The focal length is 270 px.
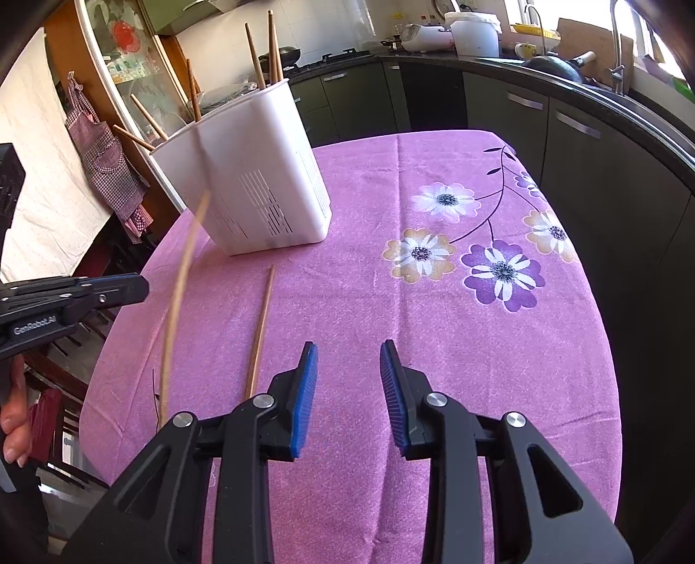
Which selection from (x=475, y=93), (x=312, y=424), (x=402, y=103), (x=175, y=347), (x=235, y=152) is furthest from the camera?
(x=402, y=103)

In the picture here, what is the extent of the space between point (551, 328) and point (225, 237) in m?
0.318

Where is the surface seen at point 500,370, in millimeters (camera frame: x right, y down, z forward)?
(101, 54, 147)

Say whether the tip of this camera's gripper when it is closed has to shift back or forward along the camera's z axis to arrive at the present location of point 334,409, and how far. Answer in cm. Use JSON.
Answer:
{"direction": "forward", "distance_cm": 3.4}

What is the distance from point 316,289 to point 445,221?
0.139 meters

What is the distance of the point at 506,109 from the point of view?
0.542 m

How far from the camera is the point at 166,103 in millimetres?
1053

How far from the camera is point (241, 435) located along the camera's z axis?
2.39 inches

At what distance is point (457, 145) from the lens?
337 millimetres

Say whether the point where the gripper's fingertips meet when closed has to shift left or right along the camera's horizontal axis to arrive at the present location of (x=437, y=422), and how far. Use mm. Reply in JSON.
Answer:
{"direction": "right", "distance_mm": 26}

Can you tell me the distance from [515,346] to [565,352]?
42 millimetres

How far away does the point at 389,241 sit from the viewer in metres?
0.244

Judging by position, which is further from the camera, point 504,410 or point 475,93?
point 475,93

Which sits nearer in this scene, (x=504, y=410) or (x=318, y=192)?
(x=504, y=410)

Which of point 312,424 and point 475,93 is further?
point 475,93

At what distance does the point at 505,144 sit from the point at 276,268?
15.75 inches

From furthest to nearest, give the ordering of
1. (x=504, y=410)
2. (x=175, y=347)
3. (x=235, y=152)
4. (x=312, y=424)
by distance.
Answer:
1. (x=175, y=347)
2. (x=235, y=152)
3. (x=312, y=424)
4. (x=504, y=410)

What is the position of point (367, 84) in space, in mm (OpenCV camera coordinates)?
(138, -1263, 1326)

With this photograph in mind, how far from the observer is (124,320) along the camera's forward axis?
0.976 feet

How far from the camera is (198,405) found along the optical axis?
187 millimetres

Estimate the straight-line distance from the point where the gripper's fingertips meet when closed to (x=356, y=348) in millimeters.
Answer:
59

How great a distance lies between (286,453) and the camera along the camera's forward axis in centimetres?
6.3

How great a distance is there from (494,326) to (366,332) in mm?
94

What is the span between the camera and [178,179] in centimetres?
20.8

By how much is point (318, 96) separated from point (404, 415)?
69.45 inches

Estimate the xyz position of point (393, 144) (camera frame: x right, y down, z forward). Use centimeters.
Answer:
(7.7, -22.7, 38.0)

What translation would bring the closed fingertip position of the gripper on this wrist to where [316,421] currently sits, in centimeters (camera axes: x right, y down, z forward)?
(-2.0, 5.3, 3.1)
